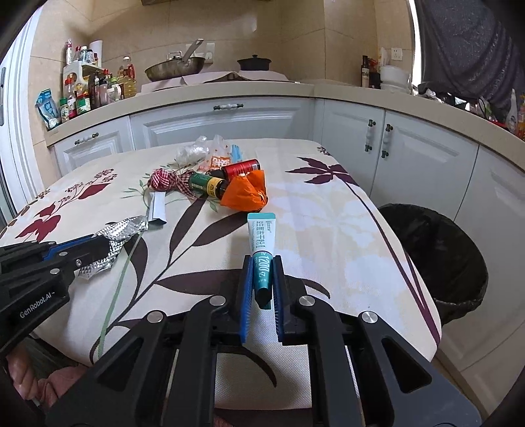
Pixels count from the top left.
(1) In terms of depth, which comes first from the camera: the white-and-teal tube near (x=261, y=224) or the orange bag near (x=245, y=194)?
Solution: That's the white-and-teal tube.
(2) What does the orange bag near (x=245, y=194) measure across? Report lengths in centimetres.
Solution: That'd be about 4.3cm.
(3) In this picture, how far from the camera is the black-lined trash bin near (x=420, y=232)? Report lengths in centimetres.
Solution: Depth: 35.6cm.
